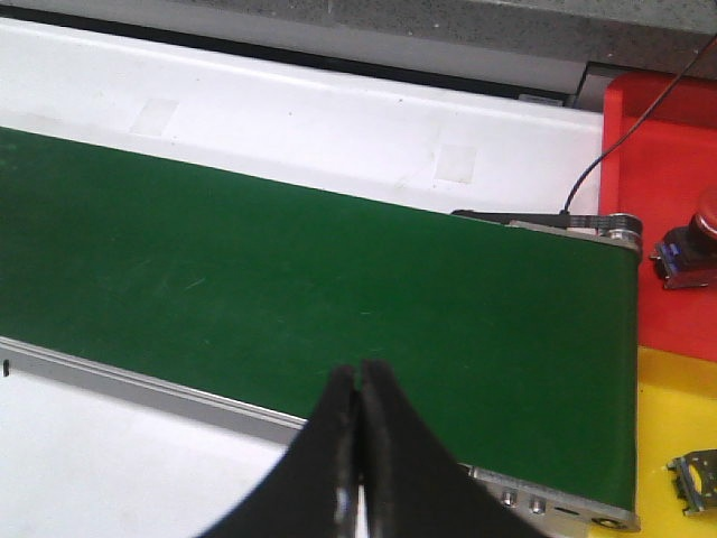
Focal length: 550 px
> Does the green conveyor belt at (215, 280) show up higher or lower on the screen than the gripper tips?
Higher.
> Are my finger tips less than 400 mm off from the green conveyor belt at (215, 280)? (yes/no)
Yes.
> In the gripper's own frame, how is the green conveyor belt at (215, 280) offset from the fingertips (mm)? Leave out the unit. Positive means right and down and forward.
[-88, 60, 207]
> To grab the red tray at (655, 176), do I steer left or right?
right
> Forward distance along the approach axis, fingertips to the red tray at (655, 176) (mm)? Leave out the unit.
345
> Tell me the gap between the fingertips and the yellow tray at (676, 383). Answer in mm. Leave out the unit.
313
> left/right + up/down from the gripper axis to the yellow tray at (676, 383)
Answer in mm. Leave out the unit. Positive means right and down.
[199, 128]
